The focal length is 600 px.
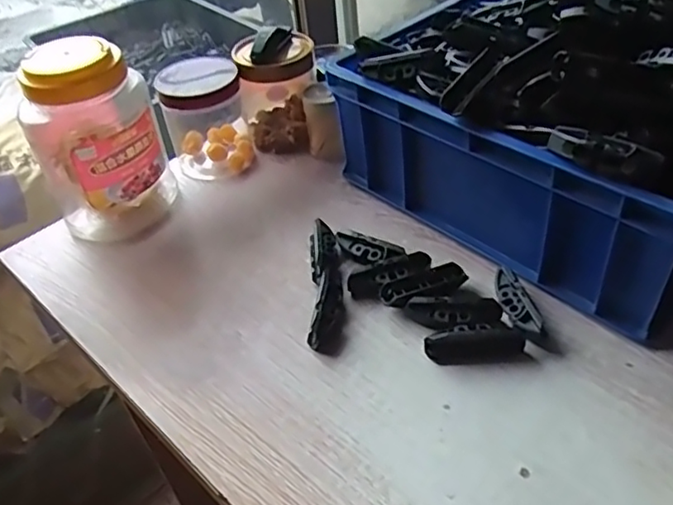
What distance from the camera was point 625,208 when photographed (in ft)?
1.264

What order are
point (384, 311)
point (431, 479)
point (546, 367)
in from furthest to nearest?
point (384, 311) > point (546, 367) > point (431, 479)

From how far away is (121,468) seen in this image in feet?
3.888

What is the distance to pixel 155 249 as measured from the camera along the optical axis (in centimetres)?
58.6

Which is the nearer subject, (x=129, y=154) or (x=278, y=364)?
(x=278, y=364)

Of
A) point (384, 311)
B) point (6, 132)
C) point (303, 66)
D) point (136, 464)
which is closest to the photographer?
point (384, 311)

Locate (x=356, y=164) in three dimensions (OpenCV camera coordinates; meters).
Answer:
(0.020, -0.088, 0.605)

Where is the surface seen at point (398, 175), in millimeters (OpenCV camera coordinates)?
(57, -71, 553)

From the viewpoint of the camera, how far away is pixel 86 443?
121.4 centimetres

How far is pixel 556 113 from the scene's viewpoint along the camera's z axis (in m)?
0.417

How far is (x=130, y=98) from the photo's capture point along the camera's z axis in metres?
0.546

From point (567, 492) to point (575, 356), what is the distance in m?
0.105

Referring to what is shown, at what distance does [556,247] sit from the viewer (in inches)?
17.72

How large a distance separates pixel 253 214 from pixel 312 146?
4.06 inches

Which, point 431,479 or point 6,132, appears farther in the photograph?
point 6,132

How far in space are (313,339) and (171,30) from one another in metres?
1.288

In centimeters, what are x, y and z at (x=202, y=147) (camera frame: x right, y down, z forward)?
(-14.9, -11.7, 67.4)

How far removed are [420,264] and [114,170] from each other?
0.286 metres

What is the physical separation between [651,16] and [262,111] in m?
0.412

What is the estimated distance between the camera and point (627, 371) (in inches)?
16.77

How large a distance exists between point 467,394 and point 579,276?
0.400 feet

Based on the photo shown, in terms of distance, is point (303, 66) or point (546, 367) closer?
point (546, 367)

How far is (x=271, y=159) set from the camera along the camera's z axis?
671mm
